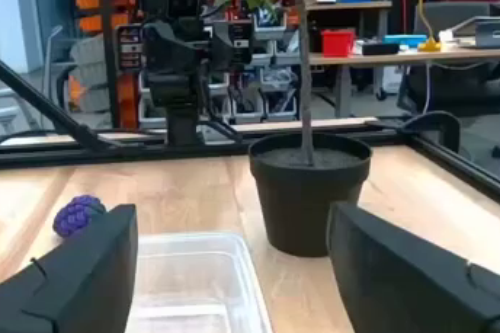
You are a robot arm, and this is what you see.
<question>Going 690 millimetres along the direction the fingers point: short of the purple bumpy fruit still?
A. No
B. Yes</question>
<answer>A.</answer>
<question>Is the purple bumpy fruit on the gripper's right or left side?
A. right
B. left</question>
<answer>B.</answer>
